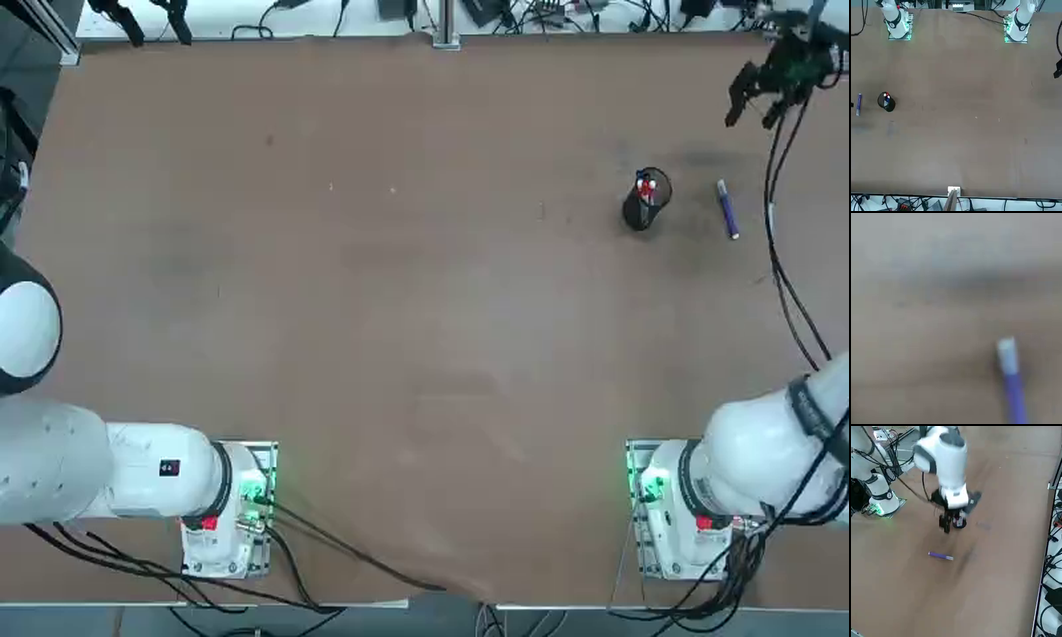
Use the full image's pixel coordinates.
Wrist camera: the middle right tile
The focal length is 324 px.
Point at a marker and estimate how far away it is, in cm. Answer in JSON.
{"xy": [1010, 391], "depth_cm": 34.3}
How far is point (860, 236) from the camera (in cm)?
30.1
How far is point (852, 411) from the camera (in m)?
0.351
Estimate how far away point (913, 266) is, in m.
0.309
